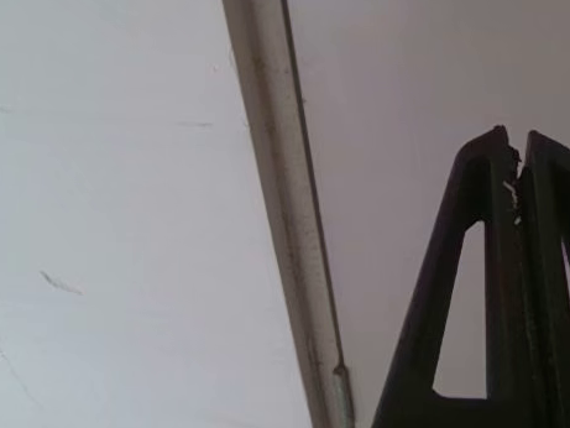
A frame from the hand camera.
point 224,45 distance from viewpoint - 572 mm
point 172,210 distance from viewpoint - 704 mm
point 34,197 distance from viewpoint - 739 mm
point 57,15 distance from viewpoint - 597 mm
point 388,179 distance from viewpoint - 654 mm
point 564,125 distance from viewpoint - 567 mm
point 395,297 observed depth - 746 mm
